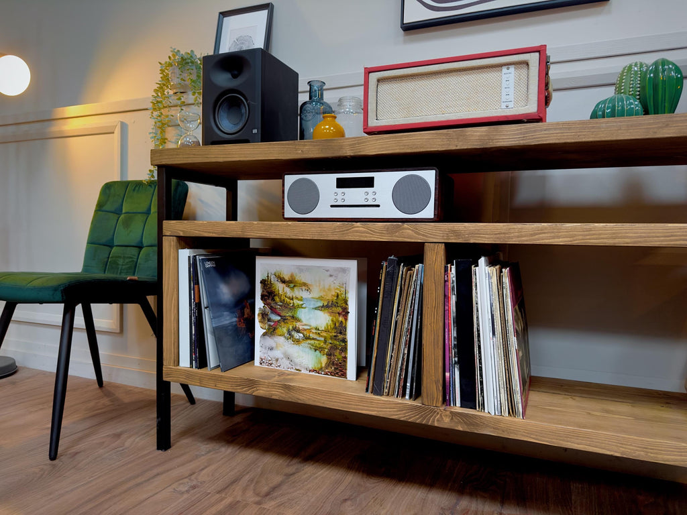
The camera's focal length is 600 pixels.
Which is the far one, the clear glass jar or the red vintage radio?
Answer: the clear glass jar
camera to the landscape painting record sleeve distance pls
Answer: about 166 centimeters
Judging by the image, how wide do you think the clear glass jar is?
Answer: about 8 centimeters
Between the two, the red vintage radio and the small cactus ornament at column 617, row 107, which is the larger?
Answer: the red vintage radio
Please work out how wide the landscape painting record sleeve is.
Answer: about 34 centimeters
Going by actual dimensions, which is the bigger object here, the clear glass jar or the glass bottle at column 312, row 110?
Answer: the glass bottle
What is the distance between the camera and the tall cactus ornament at column 631, row 80?
Answer: about 146 centimeters
